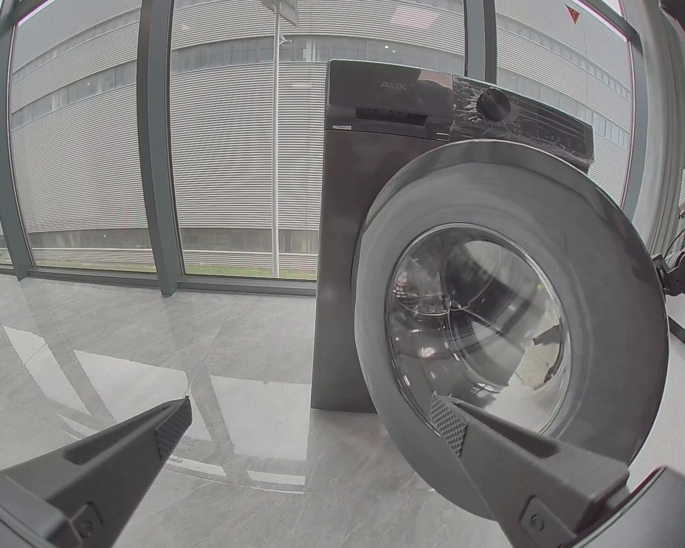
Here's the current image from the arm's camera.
The z-distance from the camera to point (x=205, y=403) is 0.650 metres.
Of point (x=328, y=190) and point (x=279, y=109), the one in front from the camera's view is point (x=328, y=190).
The camera is separated from point (x=320, y=431) by 0.636 metres.
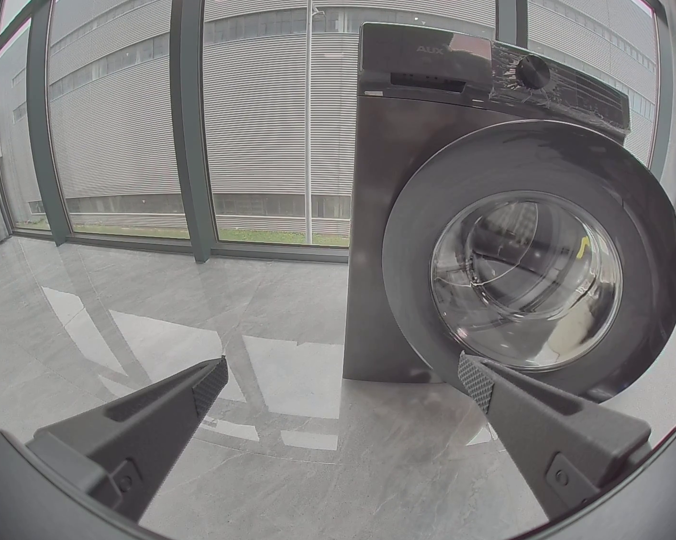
The z-distance from the camera to point (x=453, y=158) is 0.335 metres.
Of point (x=448, y=199) and point (x=296, y=255), the one in front from the camera's view is point (x=448, y=199).
The camera is separated from point (x=339, y=370) by 0.745 metres.
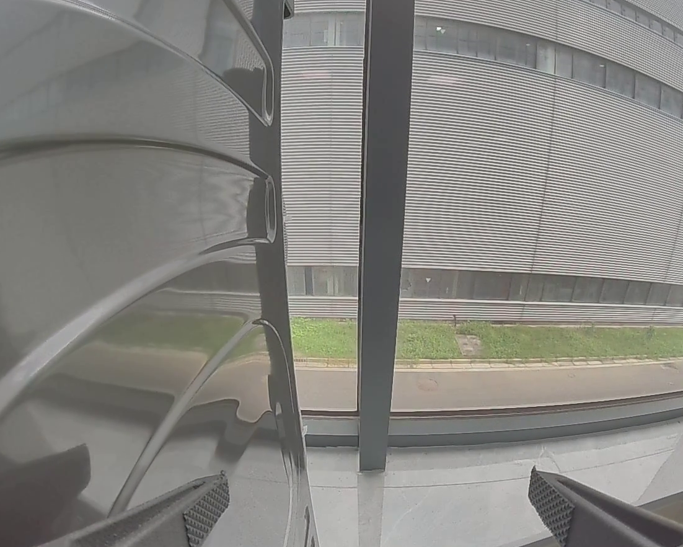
The z-distance from the camera to point (x=277, y=479) is 0.228 metres.
Of point (x=424, y=379) and point (x=193, y=418), the one in front from the camera's view is point (x=193, y=418).
The camera is separated from point (x=141, y=127) by 0.092 metres.
